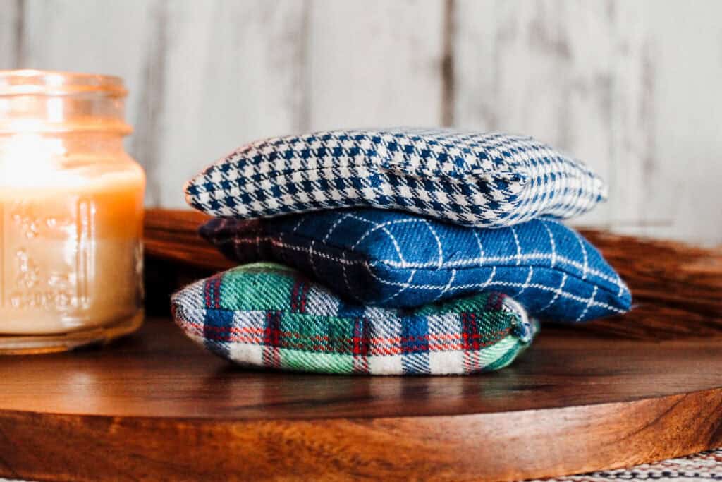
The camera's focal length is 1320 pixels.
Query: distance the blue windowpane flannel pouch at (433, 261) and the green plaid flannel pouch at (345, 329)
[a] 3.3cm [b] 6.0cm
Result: [a]
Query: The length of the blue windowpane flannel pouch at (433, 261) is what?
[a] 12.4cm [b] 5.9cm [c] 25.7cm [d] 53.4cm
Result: [a]
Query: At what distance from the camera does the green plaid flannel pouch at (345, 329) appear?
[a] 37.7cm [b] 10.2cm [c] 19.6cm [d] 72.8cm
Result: [a]
